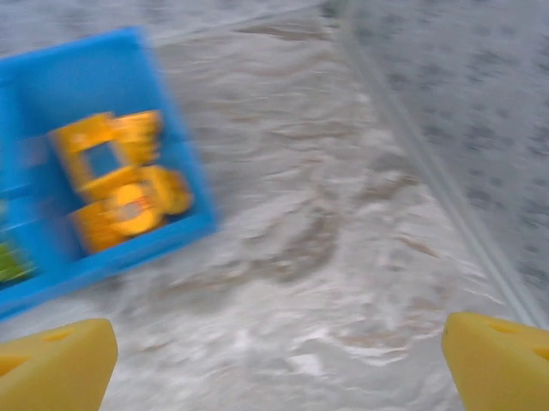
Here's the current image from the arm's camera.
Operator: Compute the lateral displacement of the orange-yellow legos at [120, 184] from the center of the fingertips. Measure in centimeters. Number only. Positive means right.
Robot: -17.5
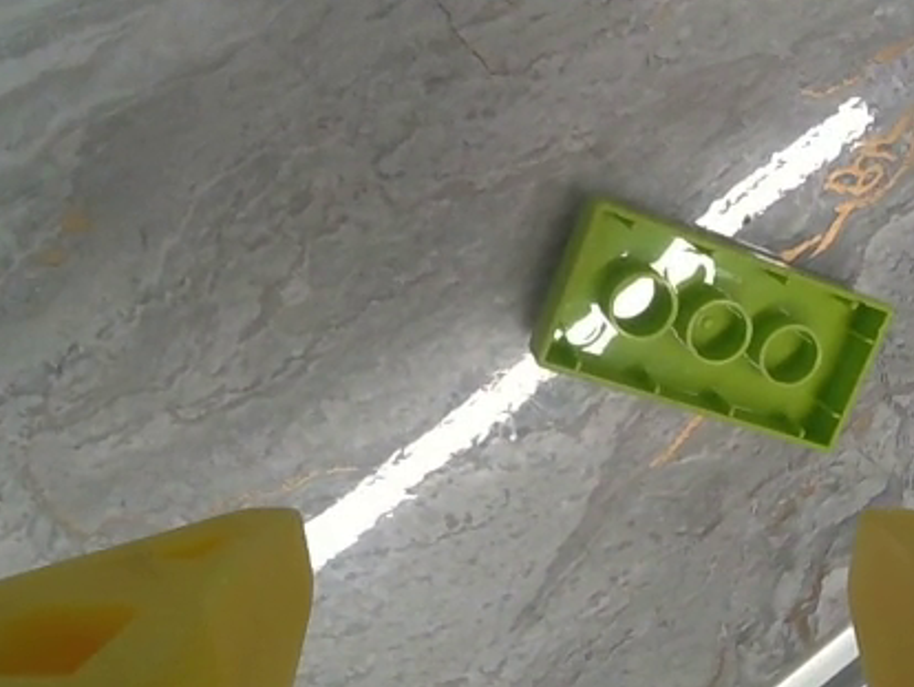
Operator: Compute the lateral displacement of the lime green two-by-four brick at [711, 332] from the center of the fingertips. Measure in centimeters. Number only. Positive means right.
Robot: 2.5
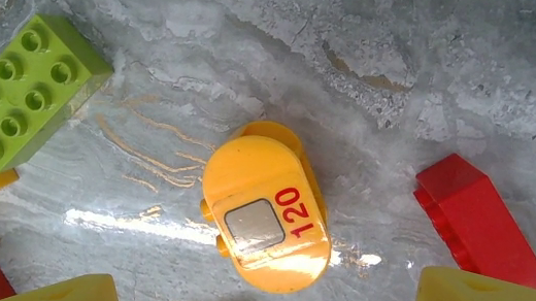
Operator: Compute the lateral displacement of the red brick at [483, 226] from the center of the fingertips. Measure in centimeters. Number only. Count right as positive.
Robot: 7.7
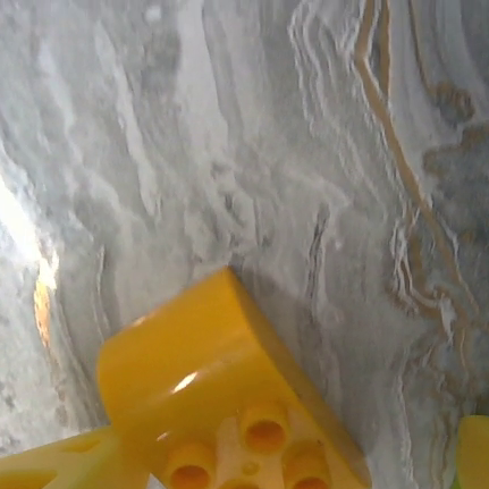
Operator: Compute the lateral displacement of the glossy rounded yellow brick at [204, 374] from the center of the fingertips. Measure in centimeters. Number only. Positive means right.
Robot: -1.7
